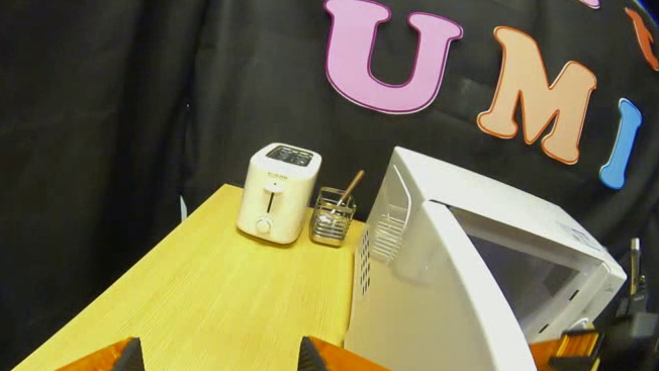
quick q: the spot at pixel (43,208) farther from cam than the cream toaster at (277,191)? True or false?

false

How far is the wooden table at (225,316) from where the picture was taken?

37.7 cm

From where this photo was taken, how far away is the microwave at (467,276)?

20.9 cm

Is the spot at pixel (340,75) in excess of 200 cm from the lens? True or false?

false

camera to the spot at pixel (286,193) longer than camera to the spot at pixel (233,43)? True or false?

false

